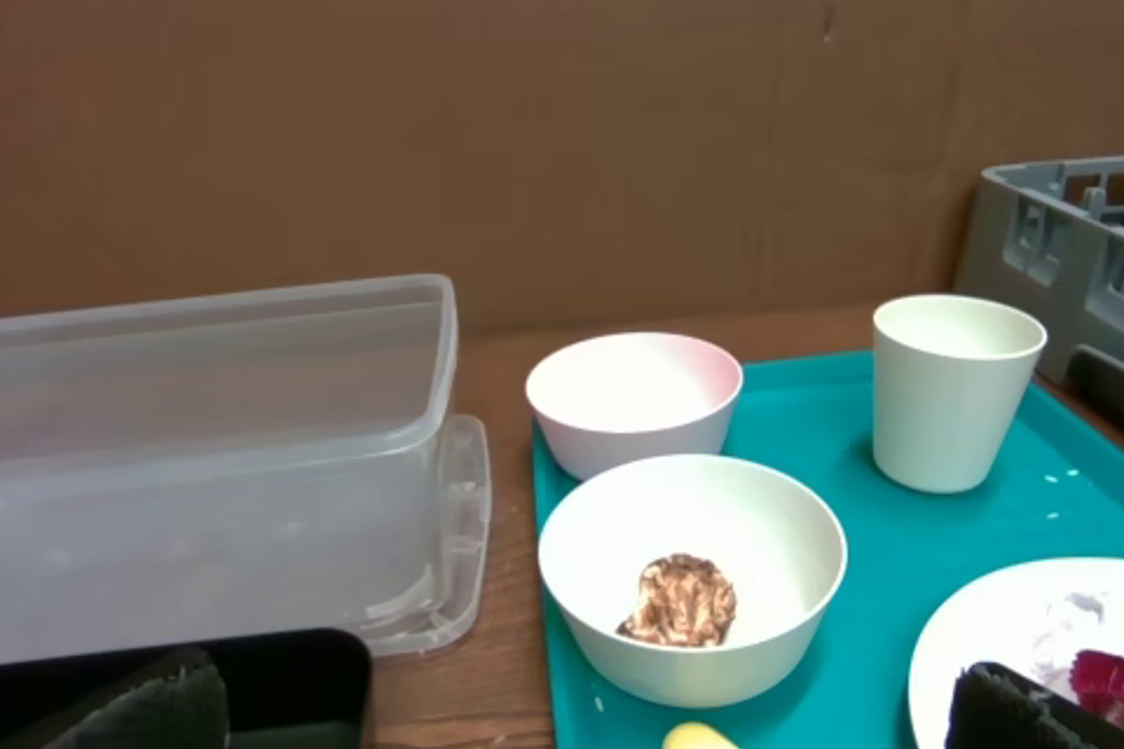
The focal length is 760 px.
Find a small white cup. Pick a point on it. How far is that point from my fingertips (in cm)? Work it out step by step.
Where the fingertips would meet: pixel (582, 692), depth ~ 9.5 cm
Small white cup: pixel (933, 422), depth ~ 36.3 cm
Forward = object depth - fingertip depth = 36.3 - 9.5 = 26.8 cm
Right of the fingertips ~ 16.5 cm
Down from the fingertips ~ -3.4 cm
Total distance = sqrt(forward**2 + right**2 + down**2) = sqrt(26.8**2 + 16.5**2 + (-3.4)**2) = 31.7 cm
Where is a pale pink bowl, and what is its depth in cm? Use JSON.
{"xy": [631, 394], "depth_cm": 47.0}
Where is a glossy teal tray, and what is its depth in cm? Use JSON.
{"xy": [825, 729], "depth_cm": 27.5}
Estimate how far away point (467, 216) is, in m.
0.58
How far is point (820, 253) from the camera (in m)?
0.61
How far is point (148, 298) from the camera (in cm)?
60.0
